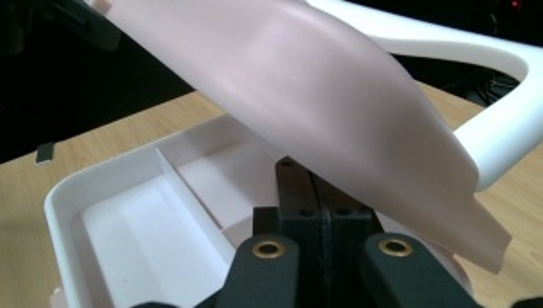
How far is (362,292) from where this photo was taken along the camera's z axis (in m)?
0.08

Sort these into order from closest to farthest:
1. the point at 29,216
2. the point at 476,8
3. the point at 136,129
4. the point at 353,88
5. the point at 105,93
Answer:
1. the point at 353,88
2. the point at 29,216
3. the point at 136,129
4. the point at 105,93
5. the point at 476,8

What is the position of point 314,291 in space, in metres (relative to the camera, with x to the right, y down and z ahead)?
(0.009, 0.028, 0.080)

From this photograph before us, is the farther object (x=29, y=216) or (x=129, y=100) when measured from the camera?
(x=129, y=100)

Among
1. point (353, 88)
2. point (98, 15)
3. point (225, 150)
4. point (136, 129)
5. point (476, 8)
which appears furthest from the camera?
point (476, 8)

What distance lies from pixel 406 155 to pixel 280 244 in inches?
1.15

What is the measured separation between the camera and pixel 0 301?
0.34m

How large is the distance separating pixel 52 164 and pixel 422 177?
1.753ft

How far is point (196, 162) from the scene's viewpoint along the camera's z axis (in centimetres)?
29.8

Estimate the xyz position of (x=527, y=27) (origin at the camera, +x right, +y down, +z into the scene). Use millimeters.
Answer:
(1220, -602, 1820)

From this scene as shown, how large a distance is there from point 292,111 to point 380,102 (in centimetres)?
1.5

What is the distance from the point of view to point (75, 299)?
177 millimetres

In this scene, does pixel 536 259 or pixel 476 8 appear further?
pixel 476 8

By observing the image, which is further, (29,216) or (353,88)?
(29,216)

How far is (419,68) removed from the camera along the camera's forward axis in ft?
5.38

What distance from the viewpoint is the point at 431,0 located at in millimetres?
1524

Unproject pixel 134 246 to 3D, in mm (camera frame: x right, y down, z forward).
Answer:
(-84, 57, 238)

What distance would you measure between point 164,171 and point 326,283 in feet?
0.72

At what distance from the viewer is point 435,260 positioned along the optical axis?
0.07 meters

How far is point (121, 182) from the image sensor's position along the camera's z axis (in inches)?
10.82

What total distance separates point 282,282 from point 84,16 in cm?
25.7

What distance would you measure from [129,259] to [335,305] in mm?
182

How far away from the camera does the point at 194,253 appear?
22.9 centimetres
